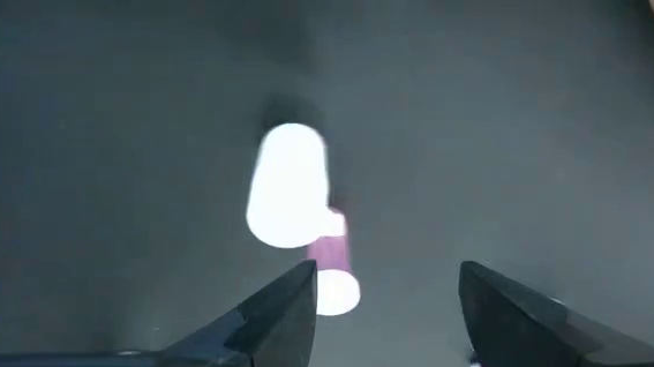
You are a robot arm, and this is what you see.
<question>Sighting down the gripper, is the white bottle at pixel (x=286, y=184) within 2.1 centimetres of that line?</question>
<answer>No.</answer>
<question>How far to the left or right of where the gripper is pointing is the pink bottle at pixel (x=329, y=271)?</question>
<answer>The side-to-side move that centers the gripper on the pink bottle at pixel (x=329, y=271) is 2.3 centimetres to the left.</answer>
<question>The white bottle at pixel (x=286, y=184) — how far ahead of the fingertips along the approach axis?</question>
<answer>In the gripper's forward direction, the gap from the tips to the white bottle at pixel (x=286, y=184) measures 5.9 centimetres.</answer>
